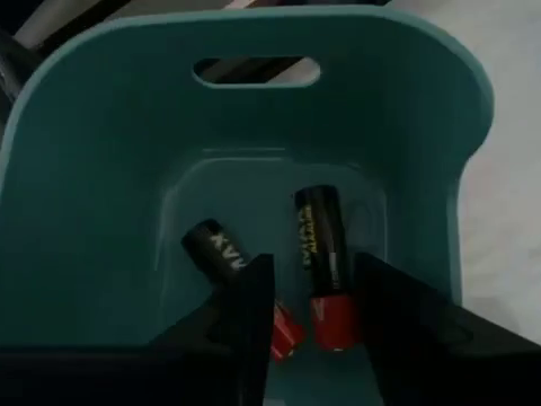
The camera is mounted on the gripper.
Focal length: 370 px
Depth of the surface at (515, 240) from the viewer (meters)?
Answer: 0.118 meters or so.
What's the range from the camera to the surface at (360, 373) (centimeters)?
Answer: It's 11.6 centimeters away.
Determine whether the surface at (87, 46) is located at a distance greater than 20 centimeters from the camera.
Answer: No
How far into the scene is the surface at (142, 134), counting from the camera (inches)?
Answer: It's 4.6 inches away.
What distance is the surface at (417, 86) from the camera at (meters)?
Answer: Somewhere near 0.083 meters.
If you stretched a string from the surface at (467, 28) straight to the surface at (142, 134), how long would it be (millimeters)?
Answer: Around 124 millimeters, point to point.
